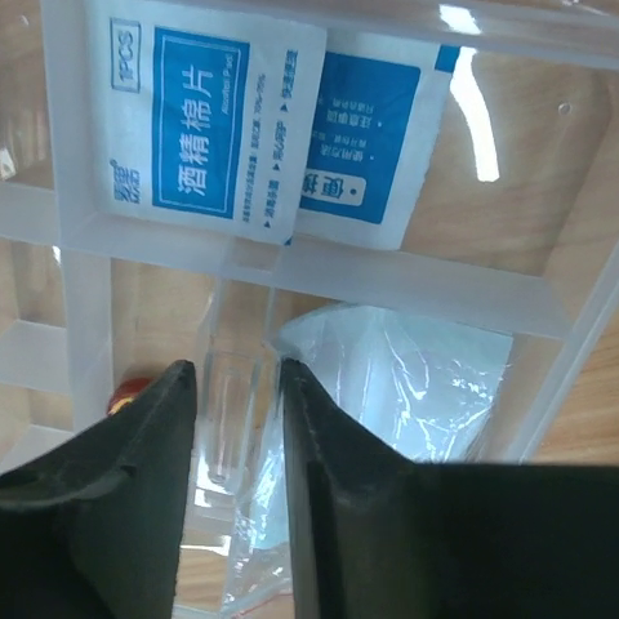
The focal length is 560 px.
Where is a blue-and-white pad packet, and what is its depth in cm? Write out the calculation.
Location: (208, 78)
Endpoints: (93, 103), (309, 135)
Span in pixels = √((309 − 93)² + (135 − 103)²) = 218 px
Physical span ≈ 5.0 cm
Depth = focal length × physical span / span in pixels = 560 × 5.0 / 218 = 12.8 cm
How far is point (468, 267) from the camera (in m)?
0.140
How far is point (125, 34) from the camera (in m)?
0.117
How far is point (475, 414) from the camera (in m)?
0.161
